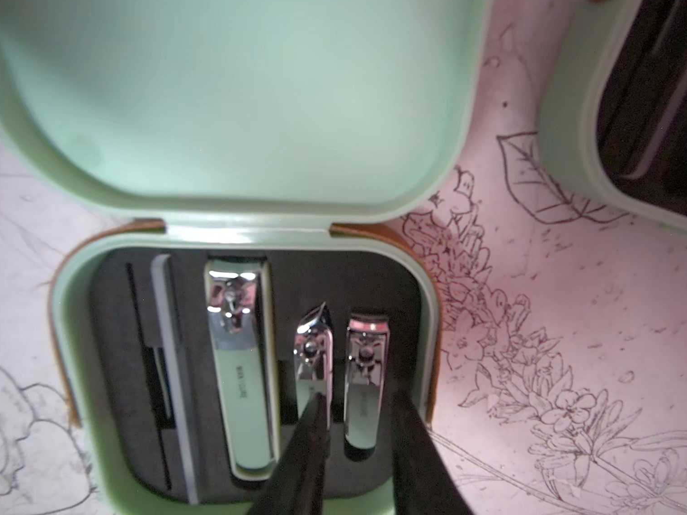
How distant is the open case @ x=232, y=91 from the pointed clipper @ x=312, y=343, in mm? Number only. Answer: 71
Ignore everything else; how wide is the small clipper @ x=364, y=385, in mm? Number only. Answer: 13
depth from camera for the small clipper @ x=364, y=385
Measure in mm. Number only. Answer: 103
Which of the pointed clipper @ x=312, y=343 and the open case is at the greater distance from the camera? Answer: pointed clipper
